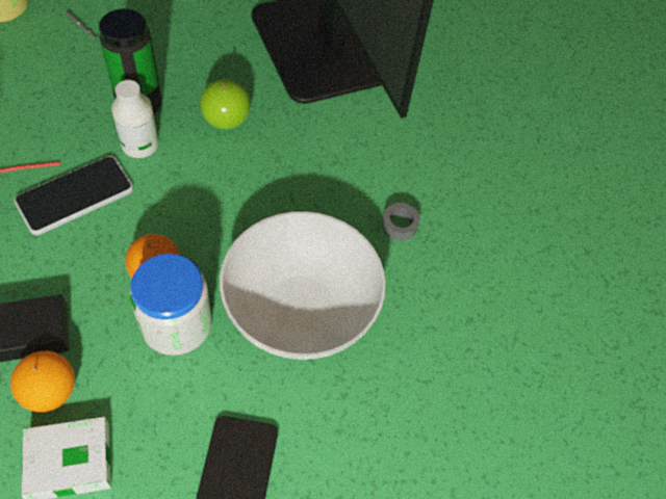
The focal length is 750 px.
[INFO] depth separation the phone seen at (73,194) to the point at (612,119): 15.4 centimetres.
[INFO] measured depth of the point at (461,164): 107.1 centimetres.
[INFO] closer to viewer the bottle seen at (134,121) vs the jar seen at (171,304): The jar.
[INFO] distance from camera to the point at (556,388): 90.1 centimetres.
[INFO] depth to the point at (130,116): 96.8 centimetres.
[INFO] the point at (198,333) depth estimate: 86.4 centimetres.
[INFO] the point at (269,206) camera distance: 100.9 centimetres.
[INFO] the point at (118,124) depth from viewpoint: 98.5 centimetres.
